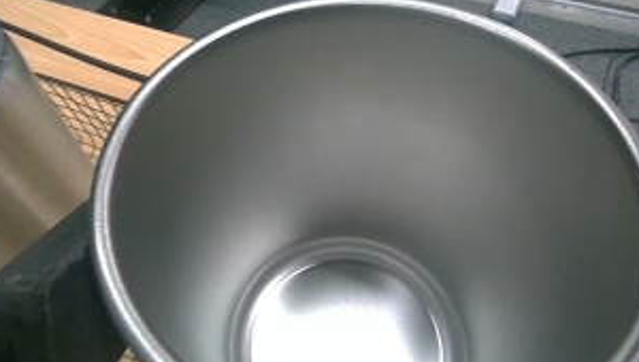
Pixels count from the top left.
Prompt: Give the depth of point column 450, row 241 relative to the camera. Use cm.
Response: 10.4 cm from the camera.

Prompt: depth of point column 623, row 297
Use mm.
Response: Maybe 67 mm.

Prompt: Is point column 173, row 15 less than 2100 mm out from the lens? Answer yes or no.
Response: yes

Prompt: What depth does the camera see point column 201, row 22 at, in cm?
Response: Depth: 146.5 cm.

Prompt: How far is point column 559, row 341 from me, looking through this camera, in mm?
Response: It's 77 mm away.

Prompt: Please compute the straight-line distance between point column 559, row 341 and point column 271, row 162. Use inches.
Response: Straight line: 2.5 in.

